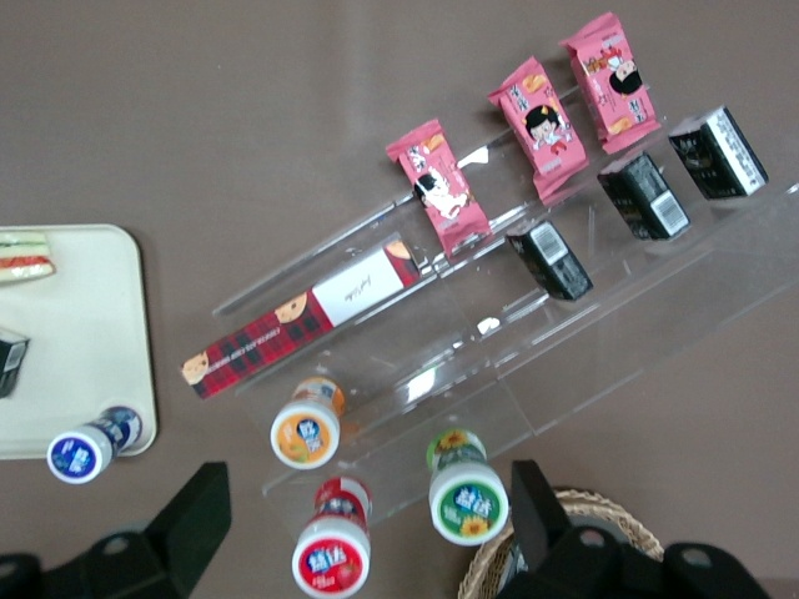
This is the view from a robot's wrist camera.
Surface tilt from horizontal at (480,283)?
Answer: Roughly 0 deg.
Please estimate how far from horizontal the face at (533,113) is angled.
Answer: Roughly 1 deg.
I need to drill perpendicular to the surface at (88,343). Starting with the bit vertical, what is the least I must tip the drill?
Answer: Roughly 1 deg.
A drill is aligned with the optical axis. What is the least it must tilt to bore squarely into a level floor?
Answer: Roughly 8 deg.
